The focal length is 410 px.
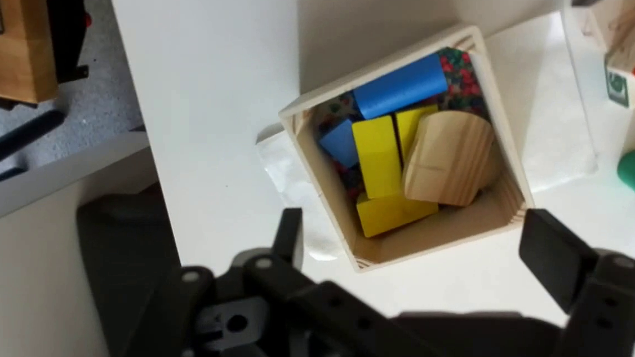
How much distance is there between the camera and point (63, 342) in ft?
2.473

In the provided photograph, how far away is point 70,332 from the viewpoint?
2.527 ft

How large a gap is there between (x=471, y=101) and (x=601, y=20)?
0.088 metres

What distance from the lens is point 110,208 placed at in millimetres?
761

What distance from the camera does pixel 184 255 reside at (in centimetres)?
40.2

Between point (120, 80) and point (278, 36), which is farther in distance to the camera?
point (120, 80)

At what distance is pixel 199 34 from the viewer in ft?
1.035

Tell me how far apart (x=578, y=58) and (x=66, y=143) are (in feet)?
4.393

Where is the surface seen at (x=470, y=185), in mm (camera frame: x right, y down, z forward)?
(115, 6, 302)

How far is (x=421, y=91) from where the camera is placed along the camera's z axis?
10.65 inches

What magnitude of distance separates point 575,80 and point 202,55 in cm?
27.5

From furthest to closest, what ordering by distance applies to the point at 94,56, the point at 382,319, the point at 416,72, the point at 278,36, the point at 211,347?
1. the point at 94,56
2. the point at 278,36
3. the point at 416,72
4. the point at 211,347
5. the point at 382,319

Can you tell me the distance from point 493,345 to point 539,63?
25.6cm

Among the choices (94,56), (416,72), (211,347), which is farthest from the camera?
(94,56)

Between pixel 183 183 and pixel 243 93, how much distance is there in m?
0.104

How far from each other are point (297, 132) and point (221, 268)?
0.642 feet

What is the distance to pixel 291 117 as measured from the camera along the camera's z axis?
0.264 metres

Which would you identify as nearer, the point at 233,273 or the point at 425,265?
the point at 233,273

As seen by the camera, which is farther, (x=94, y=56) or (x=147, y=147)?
(x=94, y=56)

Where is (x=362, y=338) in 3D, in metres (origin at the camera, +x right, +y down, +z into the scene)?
(0.009, 0.032, 0.079)

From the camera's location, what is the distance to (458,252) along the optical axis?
348mm

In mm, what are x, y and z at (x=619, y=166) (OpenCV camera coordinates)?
(225, -9, 295)

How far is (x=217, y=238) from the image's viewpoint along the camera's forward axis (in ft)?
1.270
